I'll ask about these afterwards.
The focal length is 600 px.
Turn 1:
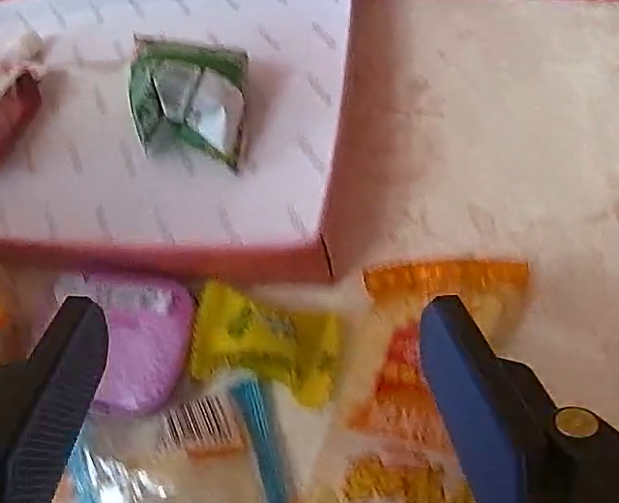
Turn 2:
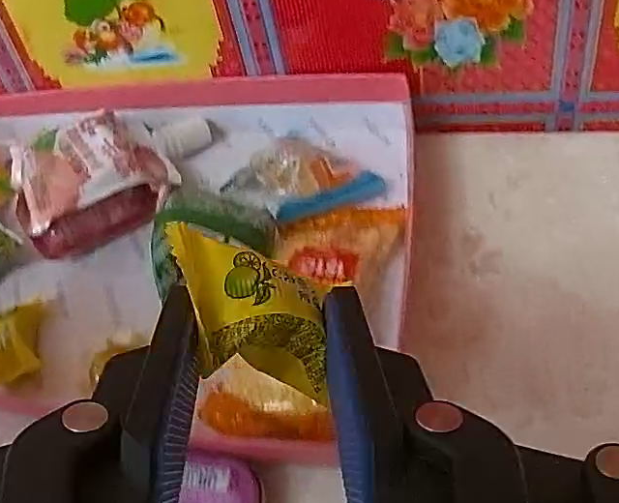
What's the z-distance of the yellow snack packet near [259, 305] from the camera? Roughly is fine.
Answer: 114 mm.
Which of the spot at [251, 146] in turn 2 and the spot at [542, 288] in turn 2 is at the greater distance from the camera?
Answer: The spot at [251, 146] in turn 2.
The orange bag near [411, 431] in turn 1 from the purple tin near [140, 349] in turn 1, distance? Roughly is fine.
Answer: 84 mm.
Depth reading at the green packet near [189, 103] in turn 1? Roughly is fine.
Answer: 215 mm.
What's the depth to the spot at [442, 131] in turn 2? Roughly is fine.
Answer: 288 mm.
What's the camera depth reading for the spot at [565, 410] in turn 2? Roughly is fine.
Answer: 188 mm.
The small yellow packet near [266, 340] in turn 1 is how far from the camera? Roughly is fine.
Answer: 172 mm.
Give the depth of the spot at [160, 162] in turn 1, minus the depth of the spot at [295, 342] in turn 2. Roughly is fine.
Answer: 113 mm.
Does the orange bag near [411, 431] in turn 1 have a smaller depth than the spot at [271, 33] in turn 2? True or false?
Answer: True.
